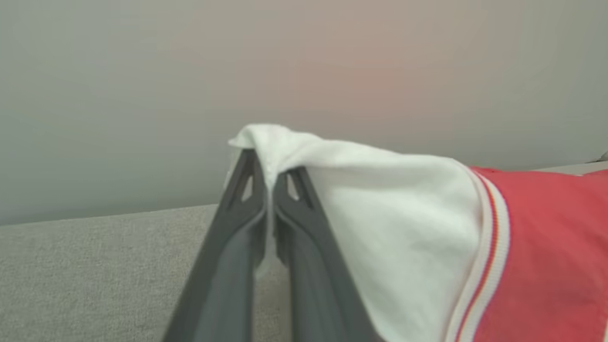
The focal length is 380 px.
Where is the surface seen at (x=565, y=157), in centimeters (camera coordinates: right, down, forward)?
(50.8, -2.9, 79.2)

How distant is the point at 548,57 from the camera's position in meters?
0.602

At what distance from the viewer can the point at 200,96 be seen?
0.479 m

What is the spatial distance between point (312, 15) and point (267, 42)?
6.4 centimetres

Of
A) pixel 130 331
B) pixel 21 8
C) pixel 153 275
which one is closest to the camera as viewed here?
pixel 130 331

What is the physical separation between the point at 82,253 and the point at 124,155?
25.8 centimetres

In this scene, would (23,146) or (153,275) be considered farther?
(23,146)

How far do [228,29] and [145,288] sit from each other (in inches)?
11.98

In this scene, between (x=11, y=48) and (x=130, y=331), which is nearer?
(x=130, y=331)

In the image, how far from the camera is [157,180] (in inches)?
21.68

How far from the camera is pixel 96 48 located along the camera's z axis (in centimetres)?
40.0

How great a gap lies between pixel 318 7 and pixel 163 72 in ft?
0.685

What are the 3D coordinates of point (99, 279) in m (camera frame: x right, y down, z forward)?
(-0.147, 0.078, 0.263)

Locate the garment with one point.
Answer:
(572,263)

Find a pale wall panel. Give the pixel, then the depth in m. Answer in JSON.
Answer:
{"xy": [224, 15], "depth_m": 0.418}

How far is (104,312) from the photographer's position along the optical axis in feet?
0.800

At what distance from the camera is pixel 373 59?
0.515 m

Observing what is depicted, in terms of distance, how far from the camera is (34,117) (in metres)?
0.434

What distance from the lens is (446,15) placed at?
501 mm
